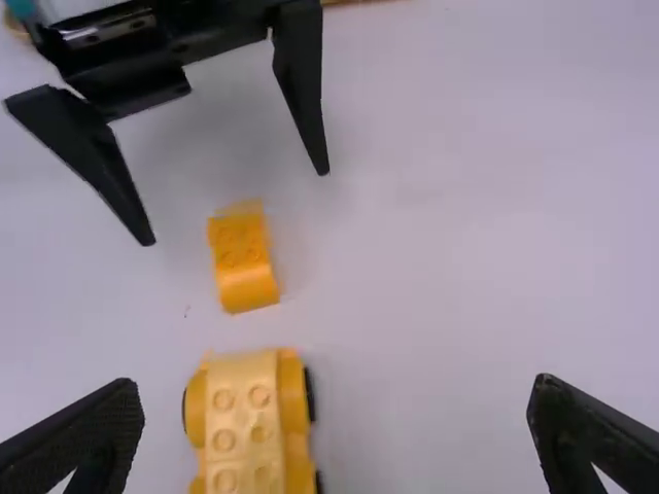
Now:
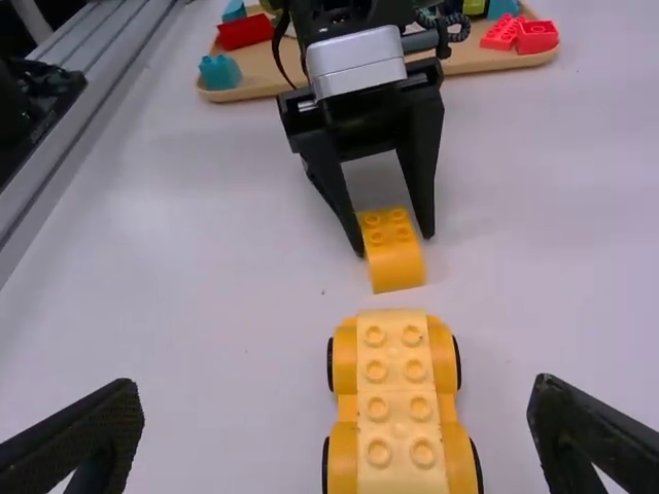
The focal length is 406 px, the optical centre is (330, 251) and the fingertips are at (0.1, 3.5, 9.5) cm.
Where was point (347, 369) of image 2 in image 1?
[200, 424]
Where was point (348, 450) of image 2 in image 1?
out of view
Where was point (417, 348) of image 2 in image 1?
[264, 407]
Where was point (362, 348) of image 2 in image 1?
[211, 412]
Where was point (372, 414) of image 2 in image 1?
[218, 488]
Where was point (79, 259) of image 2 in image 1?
out of view
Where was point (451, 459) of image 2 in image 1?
out of view
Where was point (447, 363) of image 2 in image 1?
[297, 403]
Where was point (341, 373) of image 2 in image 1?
[194, 427]
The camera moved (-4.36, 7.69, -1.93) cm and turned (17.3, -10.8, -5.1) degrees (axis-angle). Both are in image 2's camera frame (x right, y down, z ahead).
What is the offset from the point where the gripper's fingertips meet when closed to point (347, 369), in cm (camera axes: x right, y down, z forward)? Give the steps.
Match in image 1: (200, 424)
Lens distortion: small
Corrected for the turn = (200, 424) rotated by (-17.3, 10.8, 5.1) degrees = (242, 570)
Shift in y = 570 - 369 = 201 px
Pixels from centre = 570 - 251 = 319 px
Depth = (focal length × move down - pixels from centre × move ahead) / shift = (406 × 7.69 - 319 × (-1.93)) / 201 = (3122.14 - (-615.67)) / 201 = 3737.81 / 201 = 18.6 cm
Right of the camera = (x - centre x) × depth / focal length = (347 - 330) × 18.6 / 406 = 0.8 cm
Down from the camera = (y - centre y) × depth / focal length = (369 - 251) × 18.6 / 406 = 5.4 cm
From the fingertips = (right, down, depth) - fingertips = (0.8, 5.4, 18.6) - (0.1, 3.5, 9.5) = (0.7, 1.9, 9.1) cm
Would the fingertips close on that exact spot? no
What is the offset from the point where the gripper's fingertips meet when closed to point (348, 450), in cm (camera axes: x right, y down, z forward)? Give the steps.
Match in image 1: out of view, so can't triangulate
Estimated depth ≈ 15.1 cm
Right of the camera = (x - centre x) × depth / focal length = (348 - 330) × 15.1 / 406 = 0.7 cm
Down from the camera = (y - centre y) × depth / focal length = (450 - 251) × 15.1 / 406 = 7.4 cm
From the fingertips = (right, down, depth) - fingertips = (0.7, 7.4, 15.1) - (0.1, 3.5, 9.5) = (0.6, 3.9, 5.6) cm
Would the fingertips close on that exact spot? no
